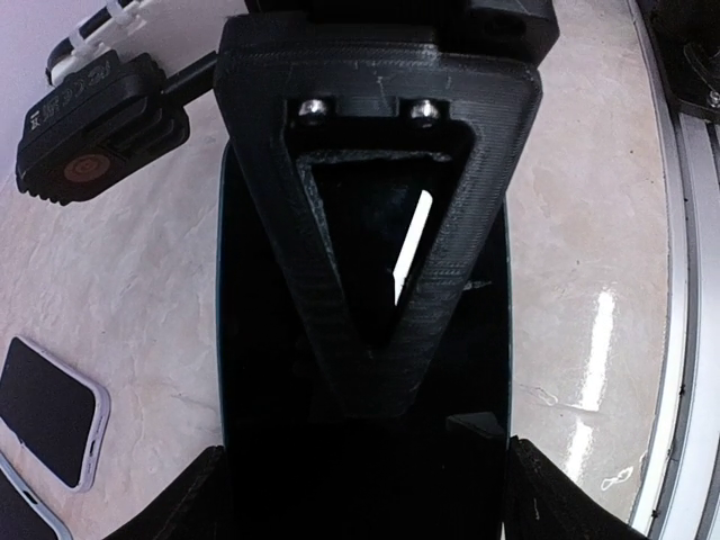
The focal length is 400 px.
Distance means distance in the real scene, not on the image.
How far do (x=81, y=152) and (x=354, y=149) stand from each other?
7.6cm

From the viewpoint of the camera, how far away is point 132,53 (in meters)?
0.083

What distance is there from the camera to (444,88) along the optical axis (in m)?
0.069

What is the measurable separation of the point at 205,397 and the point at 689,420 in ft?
0.792

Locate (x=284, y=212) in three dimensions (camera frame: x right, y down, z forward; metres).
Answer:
(-0.015, -0.011, 0.076)

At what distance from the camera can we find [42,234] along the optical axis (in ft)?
0.986

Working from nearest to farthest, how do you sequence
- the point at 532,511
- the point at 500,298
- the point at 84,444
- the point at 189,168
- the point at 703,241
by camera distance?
1. the point at 532,511
2. the point at 500,298
3. the point at 703,241
4. the point at 84,444
5. the point at 189,168

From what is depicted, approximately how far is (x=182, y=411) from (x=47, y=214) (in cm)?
28.2

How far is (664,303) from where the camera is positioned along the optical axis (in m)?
0.153

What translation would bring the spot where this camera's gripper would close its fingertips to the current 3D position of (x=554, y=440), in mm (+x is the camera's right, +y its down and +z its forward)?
(81, 22, 52)

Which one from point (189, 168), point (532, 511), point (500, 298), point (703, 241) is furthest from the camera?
point (189, 168)

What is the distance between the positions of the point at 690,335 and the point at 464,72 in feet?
0.564

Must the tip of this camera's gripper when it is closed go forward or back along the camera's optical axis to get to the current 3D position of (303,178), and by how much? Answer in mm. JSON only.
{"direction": "back", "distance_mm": 18}

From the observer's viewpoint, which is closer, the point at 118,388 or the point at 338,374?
the point at 338,374

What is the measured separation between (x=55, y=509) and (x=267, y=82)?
30.4cm

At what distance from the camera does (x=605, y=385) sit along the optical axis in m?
0.149

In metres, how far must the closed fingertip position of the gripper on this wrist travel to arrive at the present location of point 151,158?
0.108

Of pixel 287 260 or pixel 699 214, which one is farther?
pixel 699 214

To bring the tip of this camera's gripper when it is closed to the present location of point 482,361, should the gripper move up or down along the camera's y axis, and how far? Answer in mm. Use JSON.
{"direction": "up", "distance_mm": 28}

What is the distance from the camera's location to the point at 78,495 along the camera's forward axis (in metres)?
0.185

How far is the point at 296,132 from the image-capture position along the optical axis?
74 mm

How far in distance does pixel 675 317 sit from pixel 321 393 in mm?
171

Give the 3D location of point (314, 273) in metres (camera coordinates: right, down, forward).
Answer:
(-0.009, 0.001, 0.078)

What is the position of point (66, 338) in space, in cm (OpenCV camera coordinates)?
(-22.0, 5.0, 23.8)

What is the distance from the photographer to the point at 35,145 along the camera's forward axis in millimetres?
80

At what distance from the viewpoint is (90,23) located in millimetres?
73

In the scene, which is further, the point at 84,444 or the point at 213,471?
the point at 84,444
